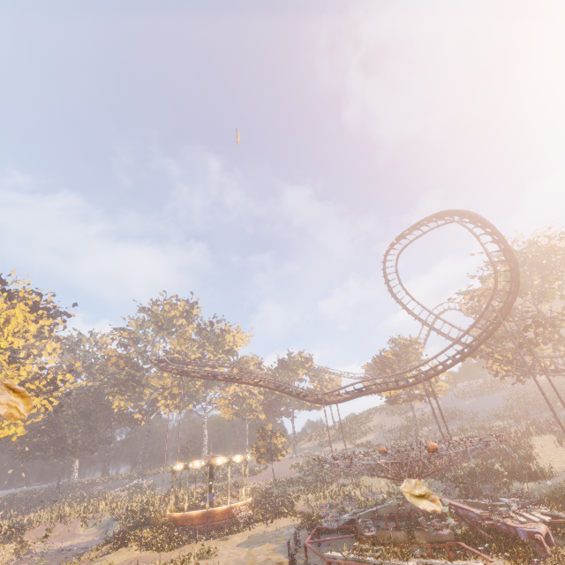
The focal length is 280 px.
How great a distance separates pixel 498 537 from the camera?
39.2ft

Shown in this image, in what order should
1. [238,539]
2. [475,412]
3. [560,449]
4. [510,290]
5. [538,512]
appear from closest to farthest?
1. [538,512]
2. [238,539]
3. [510,290]
4. [560,449]
5. [475,412]

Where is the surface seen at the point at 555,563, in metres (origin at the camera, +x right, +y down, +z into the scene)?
(9.33, 9.60, 9.65)

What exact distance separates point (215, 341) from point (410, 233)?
2033 inches

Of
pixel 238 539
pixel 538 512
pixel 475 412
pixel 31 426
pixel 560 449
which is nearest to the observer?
pixel 538 512

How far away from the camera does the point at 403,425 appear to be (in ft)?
173

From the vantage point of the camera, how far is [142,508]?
32.6 meters

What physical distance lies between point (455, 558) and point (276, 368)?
52.1 meters

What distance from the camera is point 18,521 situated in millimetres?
29719

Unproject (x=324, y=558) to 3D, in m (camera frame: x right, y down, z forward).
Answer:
(1.71, 11.24, 11.51)

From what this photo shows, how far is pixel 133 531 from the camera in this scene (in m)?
23.2

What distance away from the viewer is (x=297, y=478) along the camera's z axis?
4006 centimetres

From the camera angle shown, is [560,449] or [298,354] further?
[298,354]

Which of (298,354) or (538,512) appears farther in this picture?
(298,354)

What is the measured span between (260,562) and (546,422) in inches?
1472

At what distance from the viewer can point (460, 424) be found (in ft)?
151

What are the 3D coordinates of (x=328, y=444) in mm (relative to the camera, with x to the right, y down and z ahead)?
(9634, 33672, 58719)

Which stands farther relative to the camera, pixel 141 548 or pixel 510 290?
pixel 510 290

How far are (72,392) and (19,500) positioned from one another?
19066 mm

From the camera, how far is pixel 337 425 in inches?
2665

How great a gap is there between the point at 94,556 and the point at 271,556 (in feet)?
52.6

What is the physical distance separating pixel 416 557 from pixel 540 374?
24632 millimetres

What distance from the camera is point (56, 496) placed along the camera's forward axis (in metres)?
50.5
